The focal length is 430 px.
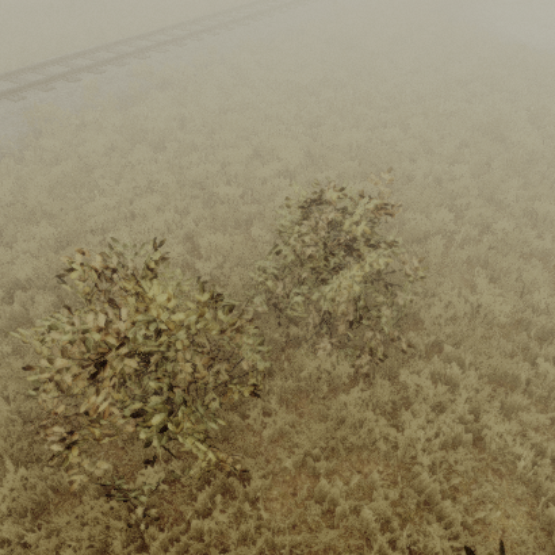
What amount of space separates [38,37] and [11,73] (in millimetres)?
7016

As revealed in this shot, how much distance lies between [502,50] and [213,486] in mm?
18896

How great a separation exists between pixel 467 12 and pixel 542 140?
17554mm

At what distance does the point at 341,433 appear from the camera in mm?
5007

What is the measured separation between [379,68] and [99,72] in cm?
958

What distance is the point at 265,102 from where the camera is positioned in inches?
548

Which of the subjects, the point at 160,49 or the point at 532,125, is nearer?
the point at 532,125

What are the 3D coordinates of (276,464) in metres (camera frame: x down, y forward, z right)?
(2.36, 5.17, -0.01)

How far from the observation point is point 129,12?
77.8 feet

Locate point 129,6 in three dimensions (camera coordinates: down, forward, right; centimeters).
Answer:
(-1475, 2601, -817)

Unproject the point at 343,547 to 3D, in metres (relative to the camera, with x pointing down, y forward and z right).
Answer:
(2.97, 4.41, 0.72)

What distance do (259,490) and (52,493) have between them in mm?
2370

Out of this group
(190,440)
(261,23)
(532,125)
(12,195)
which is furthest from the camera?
(261,23)

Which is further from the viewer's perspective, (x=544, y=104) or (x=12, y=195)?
(x=544, y=104)

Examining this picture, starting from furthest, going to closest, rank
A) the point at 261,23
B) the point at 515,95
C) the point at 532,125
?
the point at 261,23, the point at 515,95, the point at 532,125

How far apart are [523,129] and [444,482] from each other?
10.8 metres

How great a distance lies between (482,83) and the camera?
48.8ft

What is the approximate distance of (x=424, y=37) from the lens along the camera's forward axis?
19483 millimetres

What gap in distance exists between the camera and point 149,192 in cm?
989

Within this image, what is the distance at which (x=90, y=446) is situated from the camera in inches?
209

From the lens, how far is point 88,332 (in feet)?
11.9

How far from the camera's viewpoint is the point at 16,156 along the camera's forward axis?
459 inches
